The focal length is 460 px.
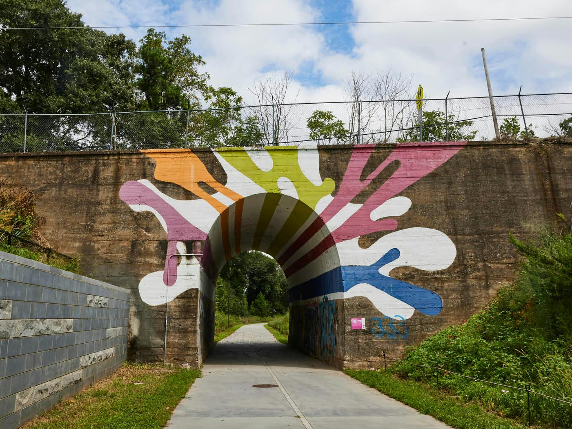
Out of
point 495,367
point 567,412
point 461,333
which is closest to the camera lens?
point 567,412

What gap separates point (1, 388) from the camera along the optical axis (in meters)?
6.07

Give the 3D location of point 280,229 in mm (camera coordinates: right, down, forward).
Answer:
(-232, 606, 18639)

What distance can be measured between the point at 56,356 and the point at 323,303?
1060 centimetres

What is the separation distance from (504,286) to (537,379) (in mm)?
5839

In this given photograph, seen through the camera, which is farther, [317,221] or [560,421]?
[317,221]

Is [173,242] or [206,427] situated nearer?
[206,427]

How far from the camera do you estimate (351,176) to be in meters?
15.3

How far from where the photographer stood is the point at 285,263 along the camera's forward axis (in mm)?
23843

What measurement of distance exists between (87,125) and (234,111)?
530 cm

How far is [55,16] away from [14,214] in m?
19.6

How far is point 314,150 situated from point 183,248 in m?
5.33

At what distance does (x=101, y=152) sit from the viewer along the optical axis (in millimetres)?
15197

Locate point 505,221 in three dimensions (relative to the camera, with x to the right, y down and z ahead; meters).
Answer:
(7.05, 0.24, 15.35)

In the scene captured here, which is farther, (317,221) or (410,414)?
(317,221)

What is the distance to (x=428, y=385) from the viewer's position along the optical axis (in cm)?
1097

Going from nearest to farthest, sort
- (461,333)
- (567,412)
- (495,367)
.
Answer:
(567,412) → (495,367) → (461,333)

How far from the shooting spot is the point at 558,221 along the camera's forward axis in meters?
15.4

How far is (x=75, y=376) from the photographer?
893 cm

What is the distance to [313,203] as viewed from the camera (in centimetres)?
1496

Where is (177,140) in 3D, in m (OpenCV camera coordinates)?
(-3.84, -2.63, 16.24)

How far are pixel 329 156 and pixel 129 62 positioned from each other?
20.7 meters

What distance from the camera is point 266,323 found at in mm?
63756
